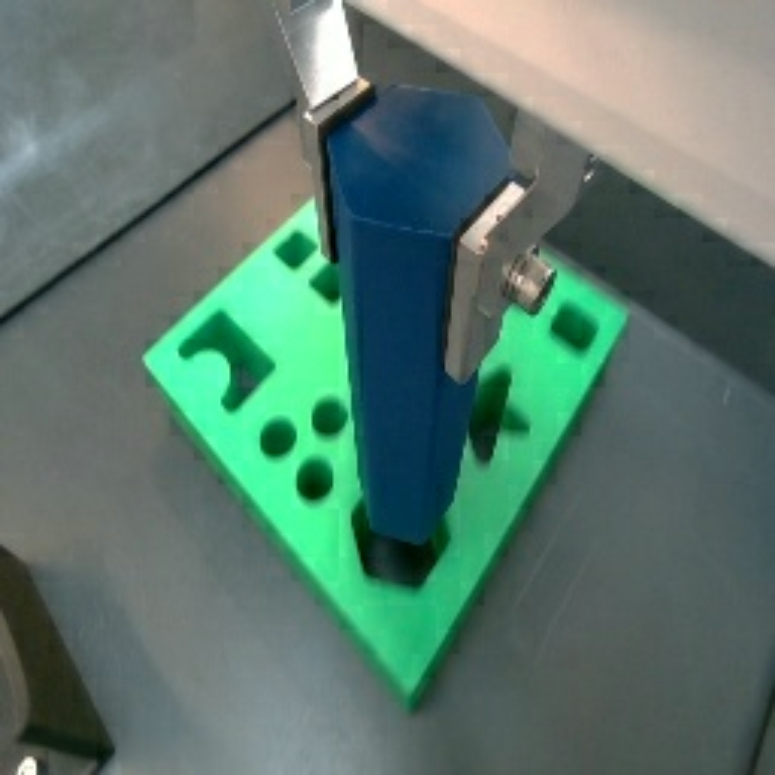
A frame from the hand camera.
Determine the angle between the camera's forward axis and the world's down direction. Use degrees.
35°
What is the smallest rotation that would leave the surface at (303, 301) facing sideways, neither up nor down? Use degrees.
89°
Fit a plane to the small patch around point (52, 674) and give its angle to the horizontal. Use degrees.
89°
